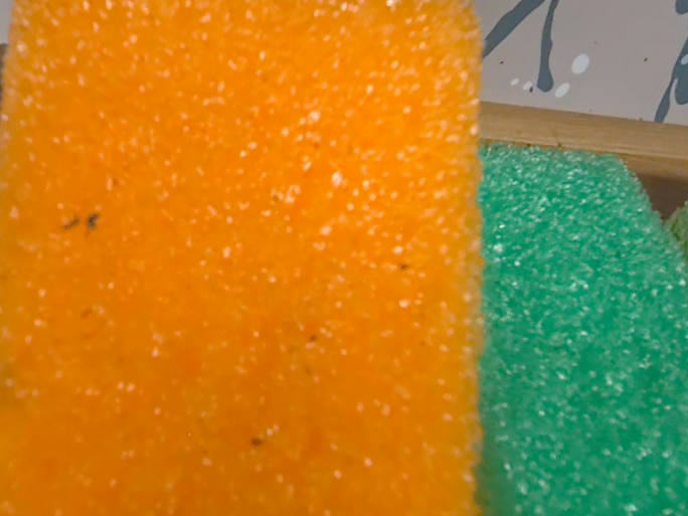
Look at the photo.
Q1. camera distance: the point at (564, 51) less than the point at (148, 405)? (yes/no)
A1. no

Q2. camera distance: the point at (9, 394) less than the point at (393, 8)? (yes/no)
A2. yes

Q3. From this vantage point, how far off is the point at (354, 228)? In inches, please. A rough figure will do. Spell it out.
A3. four inches

Q4. Depth of the point at (112, 323) from the viewer? In inches, please. A rough figure will do. Spell it out.
A4. three inches

